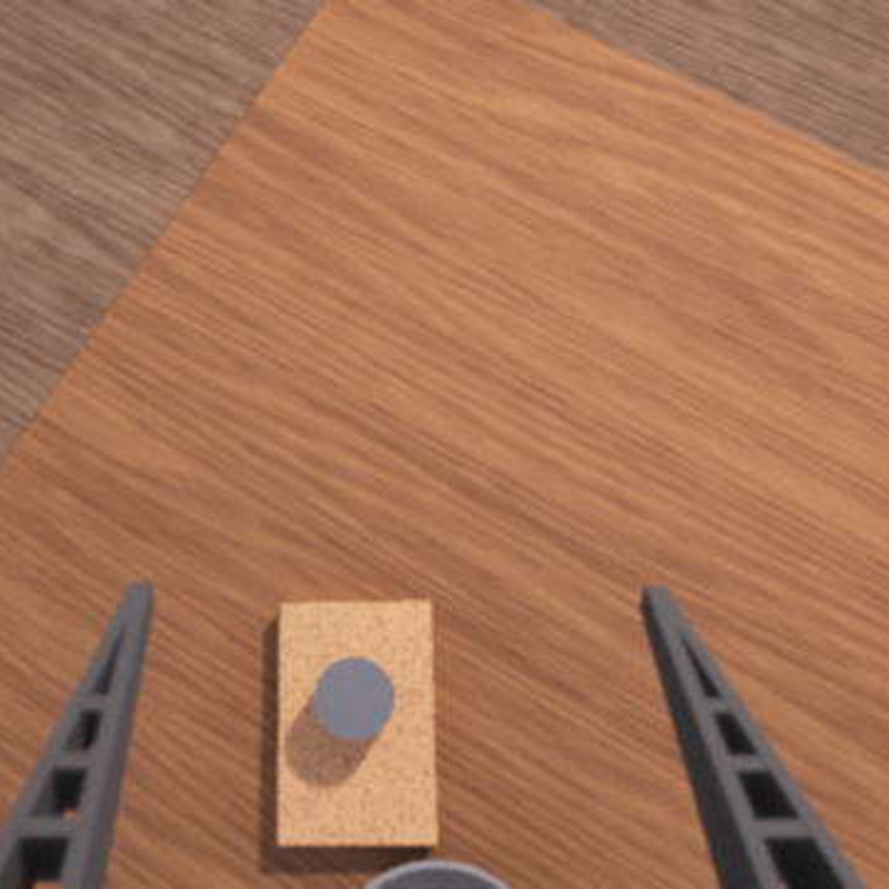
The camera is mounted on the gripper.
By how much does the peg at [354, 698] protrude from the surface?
2.1 centimeters
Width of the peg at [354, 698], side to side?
3.2 centimeters
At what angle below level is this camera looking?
76 degrees
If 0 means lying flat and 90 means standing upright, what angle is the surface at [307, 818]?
0 degrees
